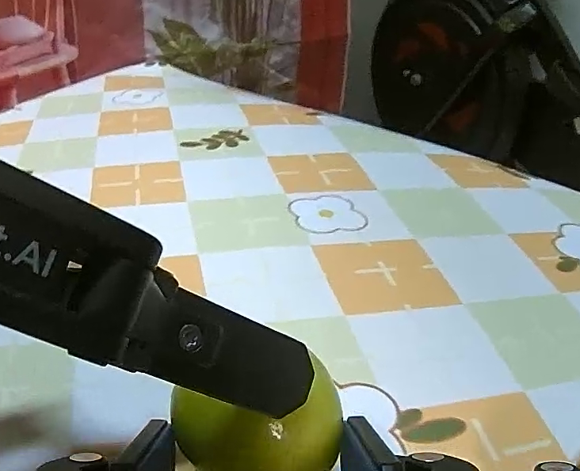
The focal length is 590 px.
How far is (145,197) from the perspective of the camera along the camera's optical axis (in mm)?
322

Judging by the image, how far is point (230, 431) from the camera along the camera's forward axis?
130 mm

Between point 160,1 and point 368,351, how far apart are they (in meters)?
0.799

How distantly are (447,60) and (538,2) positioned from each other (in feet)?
0.785

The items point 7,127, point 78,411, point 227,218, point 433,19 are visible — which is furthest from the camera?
point 433,19

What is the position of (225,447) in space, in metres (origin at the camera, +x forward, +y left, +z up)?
(0.131, 0.015, -0.049)

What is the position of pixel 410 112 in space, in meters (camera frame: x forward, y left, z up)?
(1.274, -0.266, 0.273)

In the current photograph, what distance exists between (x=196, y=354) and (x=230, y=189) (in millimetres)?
245

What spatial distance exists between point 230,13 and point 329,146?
0.631m

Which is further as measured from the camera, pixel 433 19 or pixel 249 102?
pixel 433 19

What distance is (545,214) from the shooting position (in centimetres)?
32.7

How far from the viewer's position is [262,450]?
129 mm

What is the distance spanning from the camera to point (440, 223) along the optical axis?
0.311 meters

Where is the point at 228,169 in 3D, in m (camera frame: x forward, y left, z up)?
(0.356, 0.037, 0.040)

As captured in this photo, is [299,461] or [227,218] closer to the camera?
[299,461]

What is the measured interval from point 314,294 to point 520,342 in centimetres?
9.0

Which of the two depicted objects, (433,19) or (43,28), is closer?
(43,28)

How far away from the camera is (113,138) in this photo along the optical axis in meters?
0.395

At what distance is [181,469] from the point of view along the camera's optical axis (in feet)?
0.562

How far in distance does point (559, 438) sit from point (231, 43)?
88.5 centimetres

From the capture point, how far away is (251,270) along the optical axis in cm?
26.5

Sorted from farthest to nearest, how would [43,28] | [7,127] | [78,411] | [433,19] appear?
1. [433,19]
2. [43,28]
3. [7,127]
4. [78,411]

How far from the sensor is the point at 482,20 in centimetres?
102.2
